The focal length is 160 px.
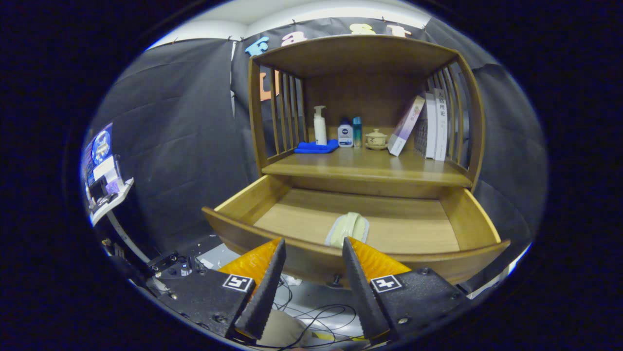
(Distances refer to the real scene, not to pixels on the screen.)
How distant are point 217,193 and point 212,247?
456mm

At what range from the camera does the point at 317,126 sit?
1.935 ft

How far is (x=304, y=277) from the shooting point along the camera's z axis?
0.217 m

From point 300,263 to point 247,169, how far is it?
1197 mm

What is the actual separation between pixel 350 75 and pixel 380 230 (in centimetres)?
65.2

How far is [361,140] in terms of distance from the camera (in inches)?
23.88

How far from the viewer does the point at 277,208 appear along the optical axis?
0.436 m

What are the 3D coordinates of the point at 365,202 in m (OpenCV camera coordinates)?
(0.136, 0.066, 0.430)

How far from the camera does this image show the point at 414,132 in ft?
1.694

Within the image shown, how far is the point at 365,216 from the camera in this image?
14.82 inches

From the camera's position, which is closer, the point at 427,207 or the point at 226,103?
the point at 427,207

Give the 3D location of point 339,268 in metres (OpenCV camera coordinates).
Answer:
(0.029, 0.123, 0.169)

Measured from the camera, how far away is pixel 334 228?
1.064ft

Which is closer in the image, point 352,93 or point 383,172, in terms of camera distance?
point 383,172

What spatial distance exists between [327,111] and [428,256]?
668 mm

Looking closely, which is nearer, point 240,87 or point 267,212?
point 267,212

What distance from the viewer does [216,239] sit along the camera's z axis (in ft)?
3.003

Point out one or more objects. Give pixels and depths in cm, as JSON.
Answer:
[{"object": "lidded cup", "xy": [375, 139], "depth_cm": 53.2}, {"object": "white pump bottle", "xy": [320, 126], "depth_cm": 58.6}, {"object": "blue cloth", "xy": [316, 146], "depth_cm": 55.3}]
